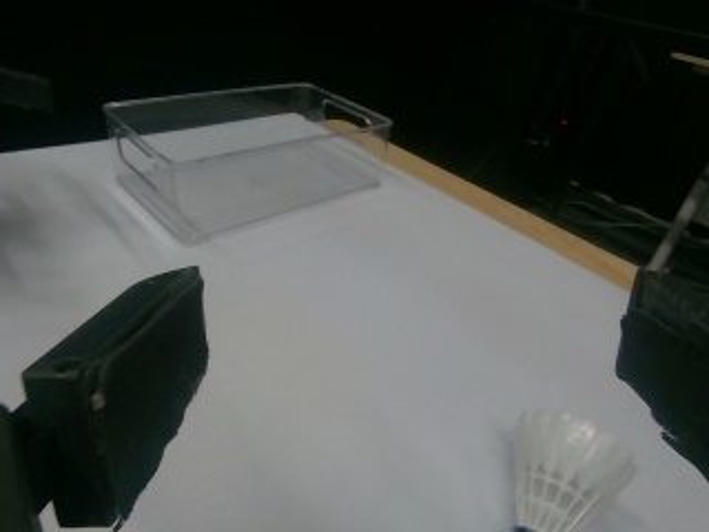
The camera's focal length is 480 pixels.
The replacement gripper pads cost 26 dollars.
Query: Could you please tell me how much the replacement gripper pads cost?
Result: The replacement gripper pads cost 26 dollars.
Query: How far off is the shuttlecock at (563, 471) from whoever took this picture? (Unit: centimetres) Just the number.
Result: 23.5
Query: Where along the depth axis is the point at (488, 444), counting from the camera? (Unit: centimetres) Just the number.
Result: 29.2
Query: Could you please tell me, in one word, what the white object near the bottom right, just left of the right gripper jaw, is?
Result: Shuttlecock
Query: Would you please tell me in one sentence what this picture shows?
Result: The picture shows a white shuttlecock and a clear plastic bin on a white surface, with dark gripper jaws on either side.
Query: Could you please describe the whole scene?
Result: A clear plastic bin with cut-out handles sits towards the back of a white surface with a wooden edge, and a white shuttlecock lies near the bottom right. Two dark gripper jaws come in from the left and right sides. The background is very dark, with some cables and a small red light visible on the right.
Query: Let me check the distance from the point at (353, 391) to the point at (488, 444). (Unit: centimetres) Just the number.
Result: 9.0
